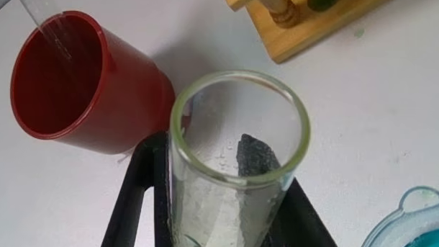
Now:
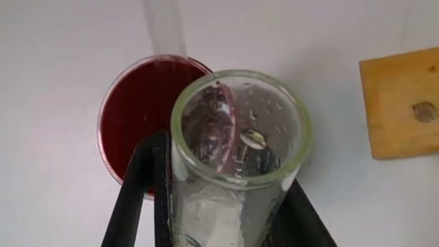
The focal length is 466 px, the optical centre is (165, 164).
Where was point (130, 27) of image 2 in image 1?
hidden
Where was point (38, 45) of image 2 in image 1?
out of view
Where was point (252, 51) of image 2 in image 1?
[157, 23]
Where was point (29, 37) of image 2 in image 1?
out of view
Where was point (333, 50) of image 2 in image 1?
out of view
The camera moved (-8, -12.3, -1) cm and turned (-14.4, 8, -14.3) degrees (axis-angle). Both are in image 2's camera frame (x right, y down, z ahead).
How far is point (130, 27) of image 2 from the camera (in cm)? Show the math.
Match in image 1: hidden, so can't triangulate
Depth ≈ 38.1 cm
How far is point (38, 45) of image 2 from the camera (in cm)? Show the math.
Match in image 1: out of view, so can't triangulate
Depth ≈ 41.6 cm
